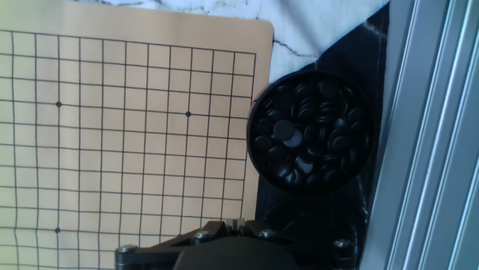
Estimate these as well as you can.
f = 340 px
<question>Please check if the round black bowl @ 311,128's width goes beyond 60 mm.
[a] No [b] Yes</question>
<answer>b</answer>
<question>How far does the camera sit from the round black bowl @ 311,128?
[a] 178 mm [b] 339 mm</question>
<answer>b</answer>
